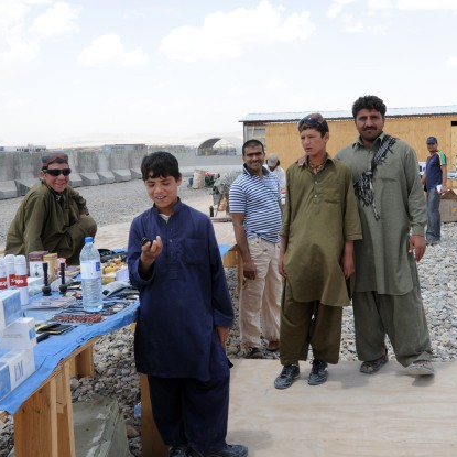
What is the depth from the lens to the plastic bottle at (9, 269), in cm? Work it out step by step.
Edge pixels: (9, 254), (12, 288)
True span across the line of sight ≈ 18.1 cm
Span in pixels = sqrt((12 - 9)^2 + (288 - 254)^2) = 34 px
Focal length ≈ 630 px
Distance = focal length * true span / span in pixels = 630 * 18.1 / 34 = 335.4 cm
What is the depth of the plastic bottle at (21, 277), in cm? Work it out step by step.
Edge pixels: (19, 255), (22, 305)
True span across the line of sight ≈ 27.4 cm
Span in pixels = sqrt((22 - 19)^2 + (305 - 255)^2) = 50 px
Distance = focal length * true span / span in pixels = 630 * 27.4 / 50 = 345.2 cm
